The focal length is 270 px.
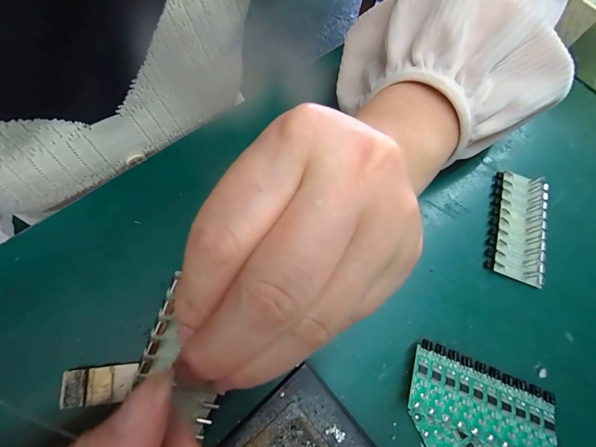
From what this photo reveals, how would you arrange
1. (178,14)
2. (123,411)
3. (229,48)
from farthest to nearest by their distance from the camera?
(229,48) > (178,14) > (123,411)

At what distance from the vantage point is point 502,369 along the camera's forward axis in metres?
0.16

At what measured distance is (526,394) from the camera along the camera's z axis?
0.501 ft

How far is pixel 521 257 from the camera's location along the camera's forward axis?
0.18m

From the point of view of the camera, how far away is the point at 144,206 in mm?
187

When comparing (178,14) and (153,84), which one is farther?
(153,84)

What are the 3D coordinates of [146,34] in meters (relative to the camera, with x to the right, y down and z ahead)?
(-0.098, -0.122, 0.177)

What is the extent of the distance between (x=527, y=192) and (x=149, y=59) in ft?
0.93

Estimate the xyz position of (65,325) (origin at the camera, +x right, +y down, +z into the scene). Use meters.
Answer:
(-0.137, 0.060, 0.162)

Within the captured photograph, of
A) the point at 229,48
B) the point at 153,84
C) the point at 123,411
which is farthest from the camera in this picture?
the point at 229,48

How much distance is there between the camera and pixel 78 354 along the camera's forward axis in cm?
15.4

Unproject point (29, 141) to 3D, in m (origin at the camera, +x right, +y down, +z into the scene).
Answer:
(-0.175, -0.053, 0.178)

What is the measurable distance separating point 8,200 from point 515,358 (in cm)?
36.0

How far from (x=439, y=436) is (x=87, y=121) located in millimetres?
292

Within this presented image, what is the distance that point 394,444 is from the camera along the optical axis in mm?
146

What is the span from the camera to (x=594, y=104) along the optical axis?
0.24 m

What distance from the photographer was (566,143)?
252mm

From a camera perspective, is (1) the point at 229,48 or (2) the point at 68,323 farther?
(1) the point at 229,48

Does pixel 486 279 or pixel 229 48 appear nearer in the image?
pixel 486 279

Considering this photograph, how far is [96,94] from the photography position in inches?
7.17

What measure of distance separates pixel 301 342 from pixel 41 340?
0.17 m

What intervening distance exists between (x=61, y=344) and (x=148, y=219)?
3.32 inches
